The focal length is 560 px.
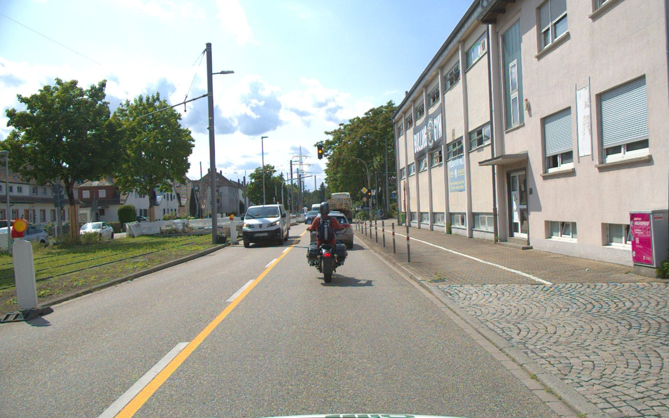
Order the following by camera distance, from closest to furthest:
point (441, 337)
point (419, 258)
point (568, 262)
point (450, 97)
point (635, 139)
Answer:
point (441, 337)
point (635, 139)
point (568, 262)
point (419, 258)
point (450, 97)

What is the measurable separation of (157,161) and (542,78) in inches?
1499

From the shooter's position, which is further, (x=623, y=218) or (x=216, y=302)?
(x=623, y=218)

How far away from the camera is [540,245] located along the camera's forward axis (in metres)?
16.2

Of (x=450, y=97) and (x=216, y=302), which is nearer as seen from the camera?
(x=216, y=302)

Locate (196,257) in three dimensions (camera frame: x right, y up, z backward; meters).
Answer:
(-5.55, -1.90, -21.76)

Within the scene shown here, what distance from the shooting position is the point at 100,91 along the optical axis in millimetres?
32574

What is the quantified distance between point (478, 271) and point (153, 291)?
22.7 ft

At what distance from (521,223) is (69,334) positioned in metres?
14.3

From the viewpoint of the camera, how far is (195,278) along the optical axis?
13.8 m

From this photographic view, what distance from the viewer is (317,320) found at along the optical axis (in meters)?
7.82

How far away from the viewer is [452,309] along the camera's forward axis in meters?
8.57

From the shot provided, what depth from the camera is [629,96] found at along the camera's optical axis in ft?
37.2

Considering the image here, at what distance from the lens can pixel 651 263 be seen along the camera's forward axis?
33.0 ft

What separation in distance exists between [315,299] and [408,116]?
1237 inches

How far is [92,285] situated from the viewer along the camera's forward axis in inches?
515

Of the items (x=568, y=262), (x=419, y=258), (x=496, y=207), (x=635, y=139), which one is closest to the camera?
(x=635, y=139)

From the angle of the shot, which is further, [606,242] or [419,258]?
[419,258]

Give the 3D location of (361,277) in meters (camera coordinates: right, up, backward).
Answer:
(0.50, -1.56, -12.81)

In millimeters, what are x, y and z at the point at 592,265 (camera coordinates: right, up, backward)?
(5294, -1191, -11784)

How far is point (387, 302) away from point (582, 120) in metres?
7.28

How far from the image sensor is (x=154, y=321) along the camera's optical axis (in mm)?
8075

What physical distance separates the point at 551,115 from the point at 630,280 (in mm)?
6543
